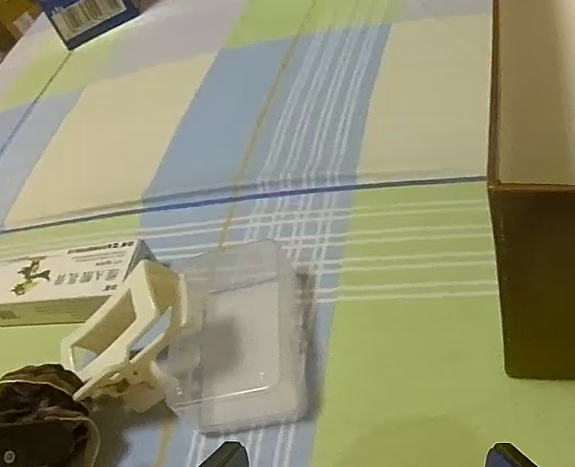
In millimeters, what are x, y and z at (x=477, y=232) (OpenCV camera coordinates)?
(95, -2, 283)

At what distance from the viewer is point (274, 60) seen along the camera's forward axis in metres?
0.444

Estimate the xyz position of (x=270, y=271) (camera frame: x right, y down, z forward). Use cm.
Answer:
(-0.9, 2.0, 31.1)

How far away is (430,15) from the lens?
42.2 centimetres

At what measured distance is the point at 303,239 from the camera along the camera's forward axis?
31.8 centimetres

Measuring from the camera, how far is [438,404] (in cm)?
23.3

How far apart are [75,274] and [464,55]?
289 mm

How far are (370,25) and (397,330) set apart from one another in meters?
0.272

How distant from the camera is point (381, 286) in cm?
28.1

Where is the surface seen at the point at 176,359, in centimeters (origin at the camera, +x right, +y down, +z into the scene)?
(-5.8, 6.4, 29.4)

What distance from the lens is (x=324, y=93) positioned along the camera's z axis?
39.5 cm

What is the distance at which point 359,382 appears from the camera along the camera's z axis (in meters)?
0.252

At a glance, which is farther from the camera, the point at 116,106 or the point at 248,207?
the point at 116,106

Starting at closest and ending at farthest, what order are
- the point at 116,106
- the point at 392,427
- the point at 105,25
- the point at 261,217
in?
1. the point at 392,427
2. the point at 261,217
3. the point at 116,106
4. the point at 105,25

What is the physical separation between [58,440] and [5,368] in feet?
0.438

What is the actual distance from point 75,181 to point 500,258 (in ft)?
1.179

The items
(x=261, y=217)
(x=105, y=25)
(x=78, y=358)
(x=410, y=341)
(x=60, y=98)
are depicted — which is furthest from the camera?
(x=105, y=25)

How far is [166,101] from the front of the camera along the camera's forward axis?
0.460m

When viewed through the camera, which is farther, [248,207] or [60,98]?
[60,98]

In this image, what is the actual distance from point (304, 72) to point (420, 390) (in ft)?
0.867

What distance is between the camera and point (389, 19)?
43.3 cm

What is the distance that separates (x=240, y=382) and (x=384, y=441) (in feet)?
0.256

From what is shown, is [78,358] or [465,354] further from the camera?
[78,358]
